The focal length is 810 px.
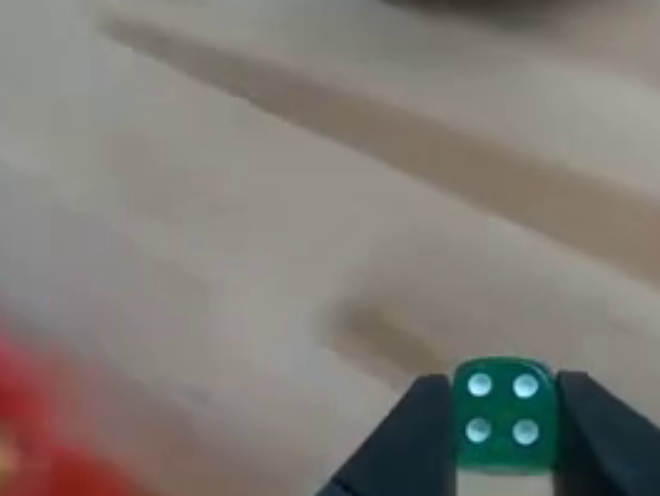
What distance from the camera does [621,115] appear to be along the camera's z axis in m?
0.177

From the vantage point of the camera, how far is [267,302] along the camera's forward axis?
181 mm

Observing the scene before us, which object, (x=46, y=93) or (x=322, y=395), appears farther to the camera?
(x=46, y=93)

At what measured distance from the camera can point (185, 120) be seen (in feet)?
0.701

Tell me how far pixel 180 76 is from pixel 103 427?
0.313 ft

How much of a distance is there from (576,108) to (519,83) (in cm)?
1.6

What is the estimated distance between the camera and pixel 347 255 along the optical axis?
0.594ft

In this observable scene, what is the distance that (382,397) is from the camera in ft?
0.536

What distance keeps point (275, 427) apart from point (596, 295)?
0.233ft

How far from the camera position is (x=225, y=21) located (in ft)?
0.745

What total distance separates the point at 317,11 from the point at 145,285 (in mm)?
86

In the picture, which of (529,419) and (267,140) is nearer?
(529,419)

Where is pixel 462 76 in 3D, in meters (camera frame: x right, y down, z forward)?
(0.033, -0.042, 0.195)

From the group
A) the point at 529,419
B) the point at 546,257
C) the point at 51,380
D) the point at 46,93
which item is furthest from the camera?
the point at 46,93

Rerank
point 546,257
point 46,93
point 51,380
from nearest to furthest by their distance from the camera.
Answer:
1. point 546,257
2. point 51,380
3. point 46,93

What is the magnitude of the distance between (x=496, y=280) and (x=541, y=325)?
0.014 m

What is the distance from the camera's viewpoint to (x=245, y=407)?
17.1 cm

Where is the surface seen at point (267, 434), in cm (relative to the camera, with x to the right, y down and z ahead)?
(-1.2, 3.8, 16.7)

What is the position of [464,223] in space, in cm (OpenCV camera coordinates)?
(3.0, -0.5, 17.6)

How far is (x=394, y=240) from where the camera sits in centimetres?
17.9

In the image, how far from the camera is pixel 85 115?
22.5 cm

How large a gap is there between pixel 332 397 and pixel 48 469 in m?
0.060

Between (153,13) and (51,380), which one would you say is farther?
(153,13)
